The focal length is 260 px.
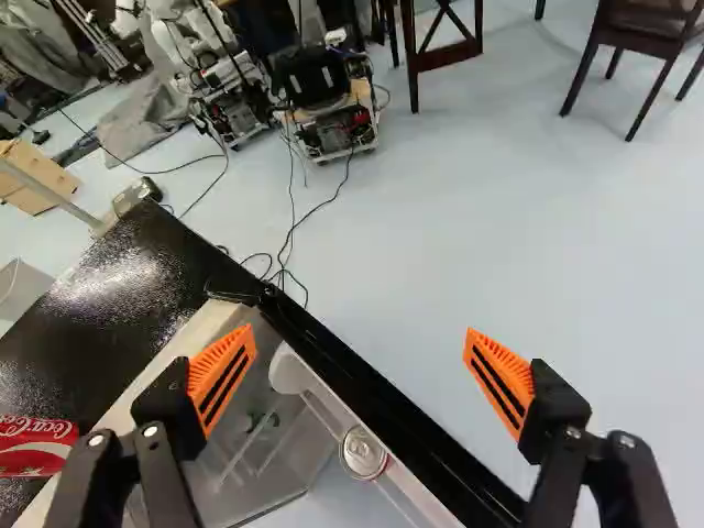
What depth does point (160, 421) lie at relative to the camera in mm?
102

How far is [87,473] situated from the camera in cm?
8.5

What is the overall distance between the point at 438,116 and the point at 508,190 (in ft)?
2.53

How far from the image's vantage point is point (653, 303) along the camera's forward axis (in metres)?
0.87

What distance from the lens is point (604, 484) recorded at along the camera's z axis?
98 millimetres

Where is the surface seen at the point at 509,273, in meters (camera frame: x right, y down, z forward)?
(0.590, -0.009, 1.056)

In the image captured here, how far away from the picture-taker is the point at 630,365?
81.0 centimetres

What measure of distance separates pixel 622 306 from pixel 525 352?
1.220 ft

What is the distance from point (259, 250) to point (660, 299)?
1751 millimetres

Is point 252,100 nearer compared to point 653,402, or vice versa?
point 653,402

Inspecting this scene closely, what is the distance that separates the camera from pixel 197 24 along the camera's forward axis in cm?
173.5

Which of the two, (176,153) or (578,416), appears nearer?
(578,416)

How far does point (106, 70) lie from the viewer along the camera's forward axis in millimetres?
4695

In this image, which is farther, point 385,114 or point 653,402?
point 385,114

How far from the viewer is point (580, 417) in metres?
0.11

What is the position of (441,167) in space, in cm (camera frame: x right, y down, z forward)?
(43.2, -59.1, 144.1)

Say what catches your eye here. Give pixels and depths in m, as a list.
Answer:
- brown-seated dark wooden chair (649, 25): 0.938 m

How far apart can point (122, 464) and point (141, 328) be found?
12.38 inches
